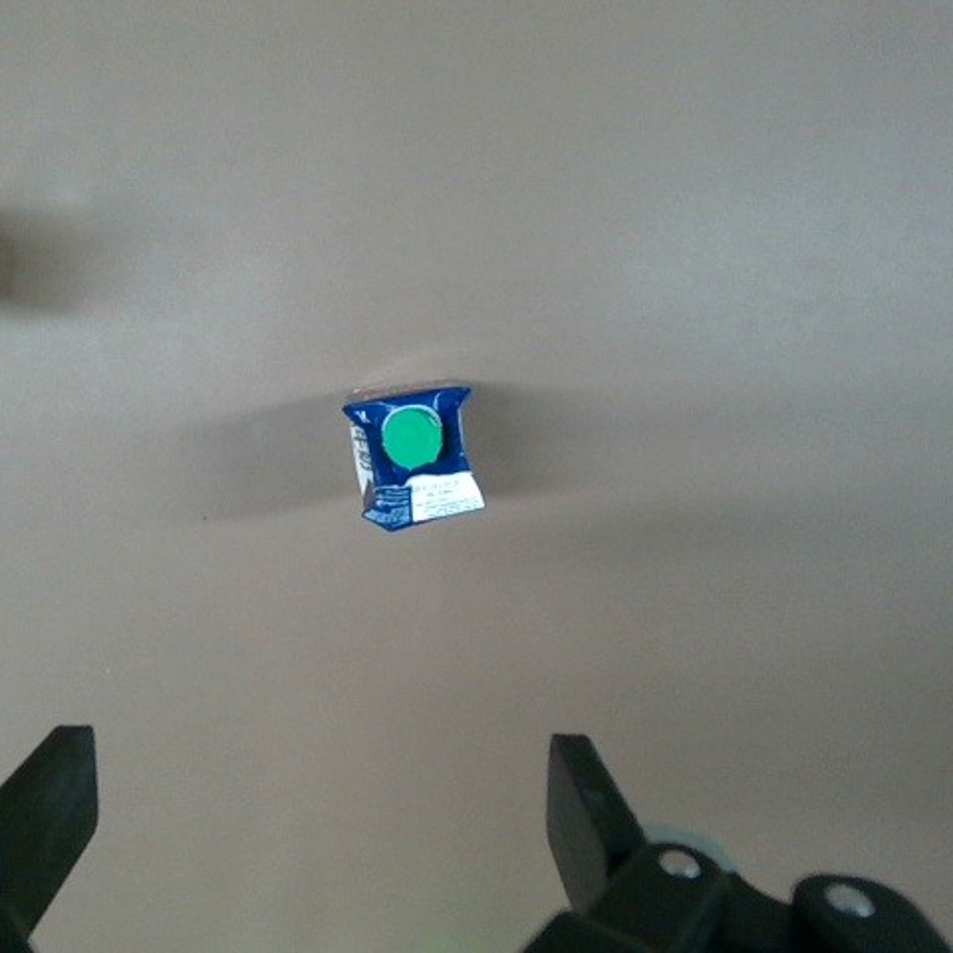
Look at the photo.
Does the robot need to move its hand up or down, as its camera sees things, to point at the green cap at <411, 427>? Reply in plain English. Nudge it up.
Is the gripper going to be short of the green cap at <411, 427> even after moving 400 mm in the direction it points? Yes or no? no
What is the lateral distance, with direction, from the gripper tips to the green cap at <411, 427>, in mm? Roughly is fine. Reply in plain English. Estimate: 31 mm to the right.
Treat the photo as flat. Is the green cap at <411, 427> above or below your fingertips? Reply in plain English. The green cap at <411, 427> appears above the fingertips in the photo.
